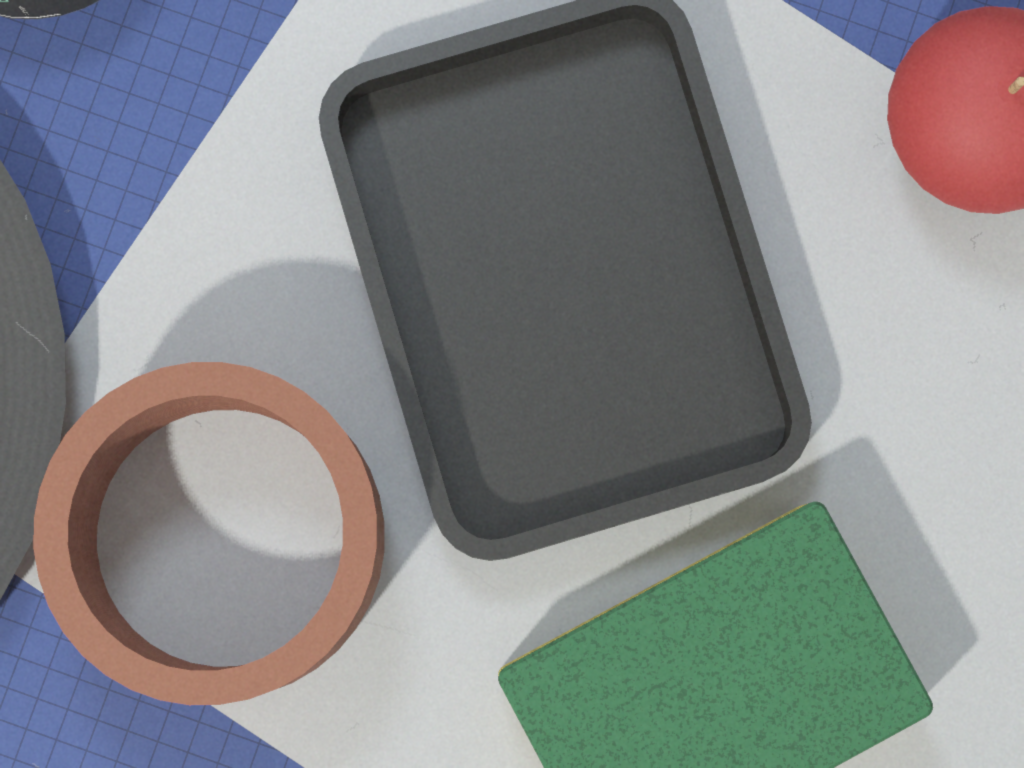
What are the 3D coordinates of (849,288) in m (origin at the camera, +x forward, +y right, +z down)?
(0.699, 0.101, -0.029)

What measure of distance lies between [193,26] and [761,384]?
20.3 cm

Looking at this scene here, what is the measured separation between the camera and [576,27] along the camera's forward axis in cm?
69.6

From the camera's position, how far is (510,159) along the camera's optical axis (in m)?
0.698

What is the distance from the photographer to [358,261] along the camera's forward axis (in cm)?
67.9

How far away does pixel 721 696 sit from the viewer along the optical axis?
0.656m

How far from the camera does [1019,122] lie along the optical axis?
0.649 metres

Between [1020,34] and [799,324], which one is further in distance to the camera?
[799,324]

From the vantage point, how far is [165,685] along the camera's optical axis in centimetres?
63.8

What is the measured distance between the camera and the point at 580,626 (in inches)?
25.97

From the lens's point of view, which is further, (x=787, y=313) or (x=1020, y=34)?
(x=787, y=313)

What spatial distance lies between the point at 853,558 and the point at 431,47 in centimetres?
19.3

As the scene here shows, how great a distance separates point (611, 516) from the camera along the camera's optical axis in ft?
2.205

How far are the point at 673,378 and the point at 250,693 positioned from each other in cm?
15.7

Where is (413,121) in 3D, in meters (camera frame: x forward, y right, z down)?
(0.699, -0.030, -0.079)

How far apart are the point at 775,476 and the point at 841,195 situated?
8.7 cm

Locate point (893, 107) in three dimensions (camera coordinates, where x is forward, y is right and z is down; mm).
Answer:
(671, 110, -80)

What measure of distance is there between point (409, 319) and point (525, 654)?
10.5cm

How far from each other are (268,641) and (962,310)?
0.229m

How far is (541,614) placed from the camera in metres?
0.688
